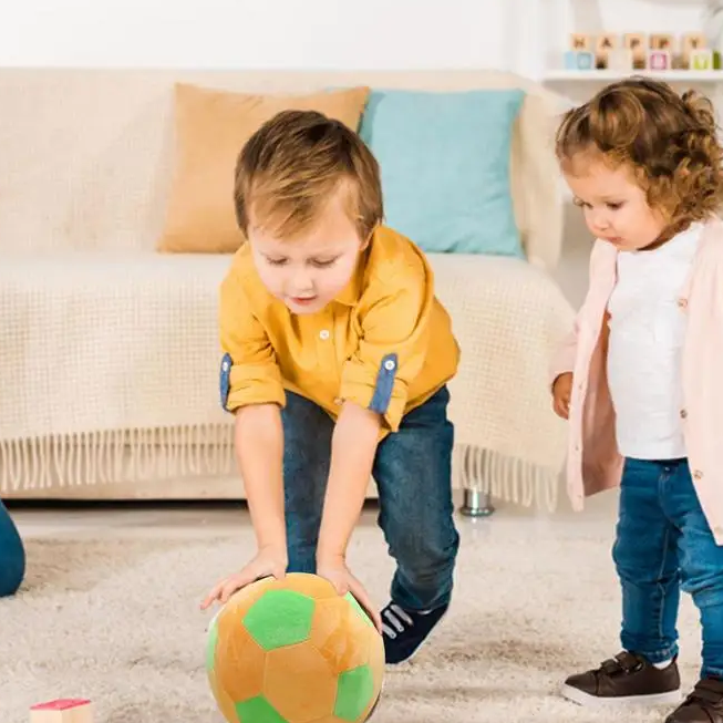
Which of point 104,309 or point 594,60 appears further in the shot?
point 594,60

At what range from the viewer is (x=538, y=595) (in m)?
2.16

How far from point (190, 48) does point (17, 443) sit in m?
1.32

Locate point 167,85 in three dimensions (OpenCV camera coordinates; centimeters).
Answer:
(-43, -61, 331)

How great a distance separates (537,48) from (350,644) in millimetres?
2436

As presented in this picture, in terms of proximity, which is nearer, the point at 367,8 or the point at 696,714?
the point at 696,714

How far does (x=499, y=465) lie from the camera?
9.02 ft

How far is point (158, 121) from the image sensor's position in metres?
3.27

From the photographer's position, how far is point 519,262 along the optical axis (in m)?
2.90

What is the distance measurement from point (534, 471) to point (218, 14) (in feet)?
4.98

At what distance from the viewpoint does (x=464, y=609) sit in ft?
6.82

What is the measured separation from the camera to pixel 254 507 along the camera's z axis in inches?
61.9

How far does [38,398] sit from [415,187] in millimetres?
903

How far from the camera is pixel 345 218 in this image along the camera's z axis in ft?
4.87

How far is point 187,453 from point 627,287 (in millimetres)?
1226

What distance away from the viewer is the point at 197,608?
209 cm

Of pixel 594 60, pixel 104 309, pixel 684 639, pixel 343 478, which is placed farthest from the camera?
pixel 594 60

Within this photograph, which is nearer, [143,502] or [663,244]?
[663,244]

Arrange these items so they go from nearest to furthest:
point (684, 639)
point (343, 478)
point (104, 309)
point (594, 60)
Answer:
point (343, 478) < point (684, 639) < point (104, 309) < point (594, 60)

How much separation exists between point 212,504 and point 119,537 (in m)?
0.34

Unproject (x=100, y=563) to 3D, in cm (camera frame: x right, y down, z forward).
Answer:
(-41, 32, 236)

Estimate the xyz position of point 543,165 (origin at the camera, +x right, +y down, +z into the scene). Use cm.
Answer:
(39, -42, 319)

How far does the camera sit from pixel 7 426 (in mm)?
2607
